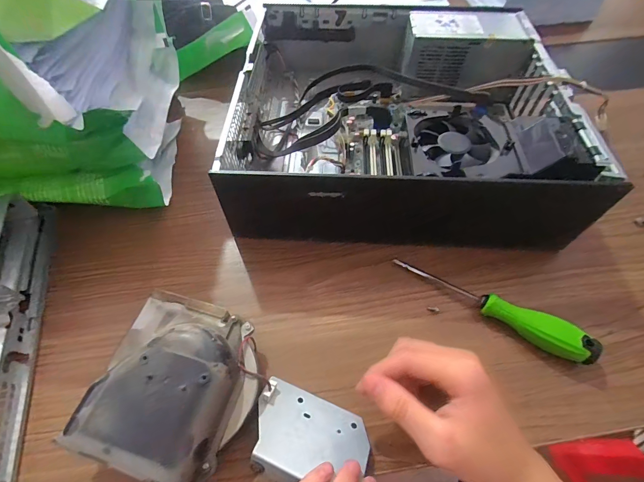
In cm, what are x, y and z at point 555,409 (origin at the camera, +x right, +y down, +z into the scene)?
(19.7, 14.3, 27.9)

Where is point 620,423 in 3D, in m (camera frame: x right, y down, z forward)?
(0.248, 0.152, 0.276)

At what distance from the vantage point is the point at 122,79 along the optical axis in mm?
358

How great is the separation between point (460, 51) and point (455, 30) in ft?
0.112

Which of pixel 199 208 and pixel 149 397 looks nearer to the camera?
pixel 149 397

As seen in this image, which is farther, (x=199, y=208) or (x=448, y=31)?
(x=448, y=31)

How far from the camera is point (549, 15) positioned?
0.719 metres

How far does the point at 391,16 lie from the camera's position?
50.5 cm

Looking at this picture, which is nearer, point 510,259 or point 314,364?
point 314,364

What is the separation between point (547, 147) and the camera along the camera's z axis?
33.2cm

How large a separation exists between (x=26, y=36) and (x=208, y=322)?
0.877 feet

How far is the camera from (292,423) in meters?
0.257

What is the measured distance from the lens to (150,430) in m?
0.211

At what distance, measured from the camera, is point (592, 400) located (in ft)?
0.934

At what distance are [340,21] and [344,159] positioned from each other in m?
0.247

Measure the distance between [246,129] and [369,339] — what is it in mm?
274

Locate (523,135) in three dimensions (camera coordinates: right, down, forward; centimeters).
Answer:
(21.3, -11.1, 35.6)

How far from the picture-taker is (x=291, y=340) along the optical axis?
1.018 ft

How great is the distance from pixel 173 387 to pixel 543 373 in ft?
1.017

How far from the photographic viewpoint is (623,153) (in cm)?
54.7

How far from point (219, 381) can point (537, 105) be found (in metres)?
0.496

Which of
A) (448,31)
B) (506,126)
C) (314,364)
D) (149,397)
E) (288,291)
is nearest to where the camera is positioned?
(149,397)

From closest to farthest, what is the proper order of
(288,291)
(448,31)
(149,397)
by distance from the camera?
(149,397) < (288,291) < (448,31)
